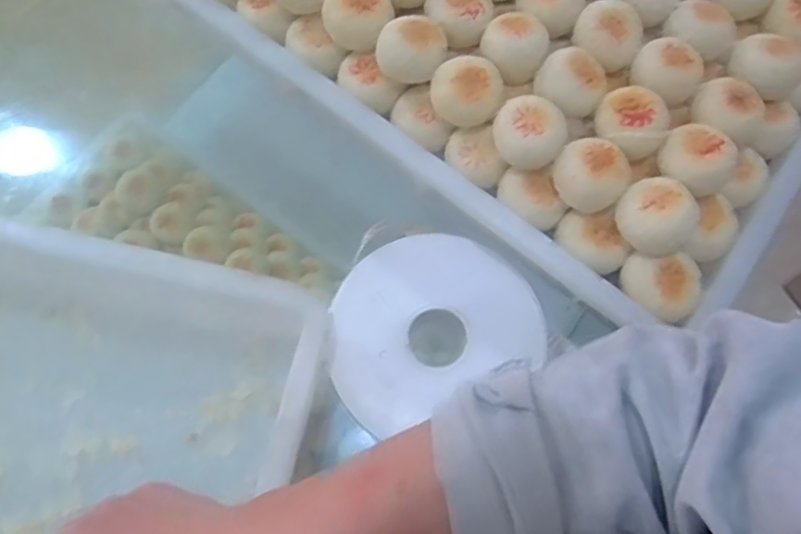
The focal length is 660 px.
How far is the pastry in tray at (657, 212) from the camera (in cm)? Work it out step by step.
Endpoints: (614, 217), (699, 217)
Physical size ≈ 5.3 cm
Size in pixels = 699 − 614 = 85 px
Distance from the camera = focal length × physical size / size in pixels = 660 × 5.3 / 85 = 41.2 cm
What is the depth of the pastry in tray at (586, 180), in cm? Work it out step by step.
Endpoints: (551, 175), (631, 175)
Physical size ≈ 5.2 cm
Size in pixels = 631 − 551 = 80 px
Distance from the camera = focal length × physical size / size in pixels = 660 × 5.2 / 80 = 42.9 cm
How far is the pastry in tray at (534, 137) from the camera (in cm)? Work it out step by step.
Endpoints: (530, 94), (530, 171)
Physical size ≈ 5.0 cm
Size in pixels = 171 − 94 = 77 px
Distance from the camera = focal length × physical size / size in pixels = 660 × 5.0 / 77 = 42.9 cm
